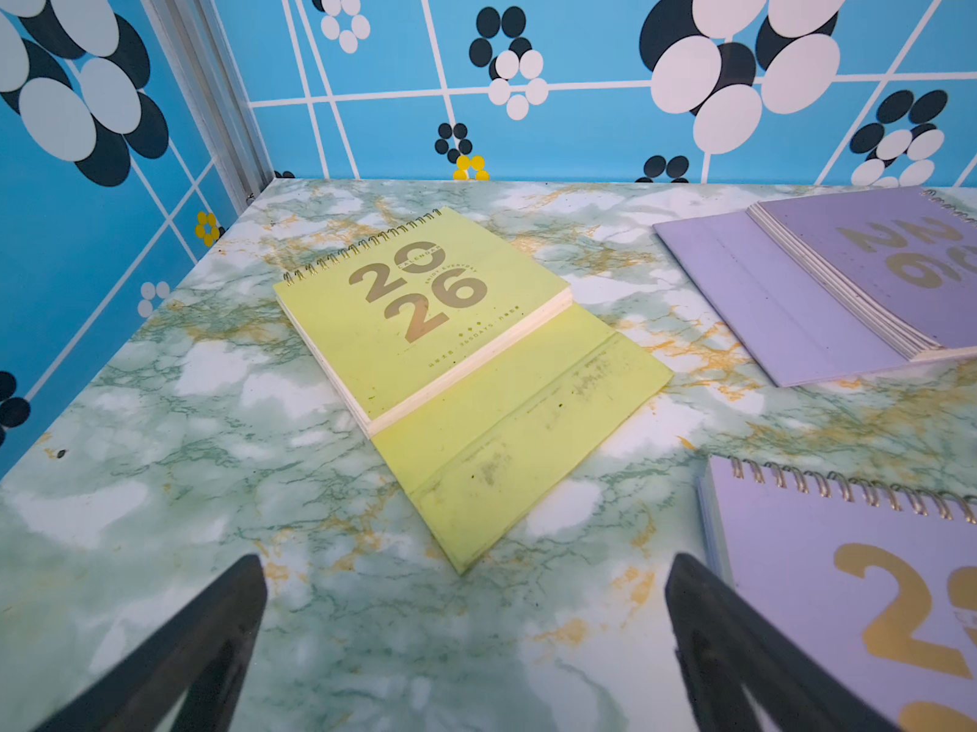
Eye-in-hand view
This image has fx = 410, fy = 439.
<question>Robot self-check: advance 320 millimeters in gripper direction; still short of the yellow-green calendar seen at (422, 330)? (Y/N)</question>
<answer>N</answer>
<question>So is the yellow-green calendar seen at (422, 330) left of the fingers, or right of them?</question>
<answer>left</answer>
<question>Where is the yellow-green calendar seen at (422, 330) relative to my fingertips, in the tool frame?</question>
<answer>21 millimeters to the left, 20 millimeters down, 170 millimeters forward</answer>
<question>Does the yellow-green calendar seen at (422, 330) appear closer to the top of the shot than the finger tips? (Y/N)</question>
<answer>Y</answer>
